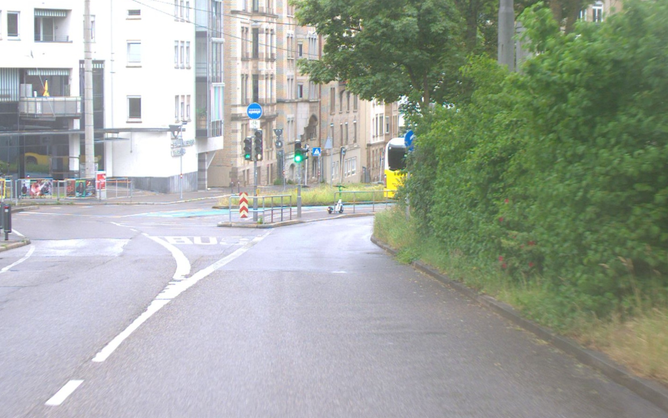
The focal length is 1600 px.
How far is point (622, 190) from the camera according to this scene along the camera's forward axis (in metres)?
14.7

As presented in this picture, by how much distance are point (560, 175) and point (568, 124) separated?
158cm

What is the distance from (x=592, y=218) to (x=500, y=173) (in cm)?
730

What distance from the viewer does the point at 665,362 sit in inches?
478

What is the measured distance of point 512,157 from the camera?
74.3ft

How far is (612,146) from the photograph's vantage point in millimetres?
15004

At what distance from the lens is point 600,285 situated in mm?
14891

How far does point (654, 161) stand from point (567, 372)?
2075mm

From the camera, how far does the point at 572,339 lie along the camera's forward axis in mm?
15519

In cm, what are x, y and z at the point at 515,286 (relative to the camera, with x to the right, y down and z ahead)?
(240, 101, 2132)

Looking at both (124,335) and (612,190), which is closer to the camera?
(612,190)

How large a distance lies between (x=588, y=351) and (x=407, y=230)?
24.0 meters

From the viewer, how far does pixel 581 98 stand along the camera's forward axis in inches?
622

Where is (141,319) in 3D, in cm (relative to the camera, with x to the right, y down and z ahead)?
(-228, 131, 1902)

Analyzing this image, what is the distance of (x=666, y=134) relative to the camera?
1444cm

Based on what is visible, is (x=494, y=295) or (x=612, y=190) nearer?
(x=612, y=190)

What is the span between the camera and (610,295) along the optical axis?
14.9 meters

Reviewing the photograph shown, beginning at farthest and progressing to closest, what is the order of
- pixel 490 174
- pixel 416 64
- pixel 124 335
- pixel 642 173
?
pixel 416 64 → pixel 490 174 → pixel 124 335 → pixel 642 173

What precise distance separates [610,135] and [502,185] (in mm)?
8222

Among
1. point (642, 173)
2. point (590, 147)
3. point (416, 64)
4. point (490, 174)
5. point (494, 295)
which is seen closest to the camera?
point (642, 173)

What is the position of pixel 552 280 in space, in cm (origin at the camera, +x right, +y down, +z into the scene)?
(283, 92, 2082)

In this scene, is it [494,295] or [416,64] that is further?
[416,64]

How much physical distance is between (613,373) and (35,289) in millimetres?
13468
